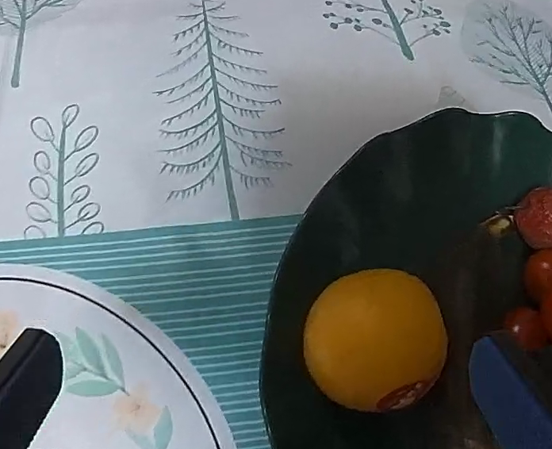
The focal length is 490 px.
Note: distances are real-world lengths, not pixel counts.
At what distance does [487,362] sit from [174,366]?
130 mm

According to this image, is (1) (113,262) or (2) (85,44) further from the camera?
(2) (85,44)

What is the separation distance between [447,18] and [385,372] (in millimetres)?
230

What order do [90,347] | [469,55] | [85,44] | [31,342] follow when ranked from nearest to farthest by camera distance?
[31,342], [90,347], [85,44], [469,55]

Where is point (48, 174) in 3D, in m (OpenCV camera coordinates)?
(-0.107, -0.022, 0.211)

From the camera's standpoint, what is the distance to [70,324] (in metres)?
0.191

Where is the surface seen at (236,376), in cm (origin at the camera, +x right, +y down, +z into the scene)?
(-1.6, 6.2, 19.3)

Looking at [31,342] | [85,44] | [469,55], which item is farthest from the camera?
[469,55]

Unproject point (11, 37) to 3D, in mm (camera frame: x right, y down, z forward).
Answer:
(-152, -106, 235)

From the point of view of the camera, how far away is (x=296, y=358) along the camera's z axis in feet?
0.578

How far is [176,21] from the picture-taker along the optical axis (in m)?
0.250

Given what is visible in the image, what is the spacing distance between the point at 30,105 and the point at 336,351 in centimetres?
19.0

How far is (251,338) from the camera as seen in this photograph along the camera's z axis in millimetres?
199

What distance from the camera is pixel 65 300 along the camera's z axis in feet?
0.635

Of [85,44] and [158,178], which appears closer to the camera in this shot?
[158,178]

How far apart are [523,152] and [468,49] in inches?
3.36

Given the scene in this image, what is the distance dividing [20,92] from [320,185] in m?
0.163

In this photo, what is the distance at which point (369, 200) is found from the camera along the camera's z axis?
206 mm

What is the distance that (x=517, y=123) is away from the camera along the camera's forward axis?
0.729ft

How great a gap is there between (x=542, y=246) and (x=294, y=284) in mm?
122

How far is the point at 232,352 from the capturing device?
196 millimetres

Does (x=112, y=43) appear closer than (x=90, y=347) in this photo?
No

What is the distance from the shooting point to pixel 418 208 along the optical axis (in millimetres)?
215
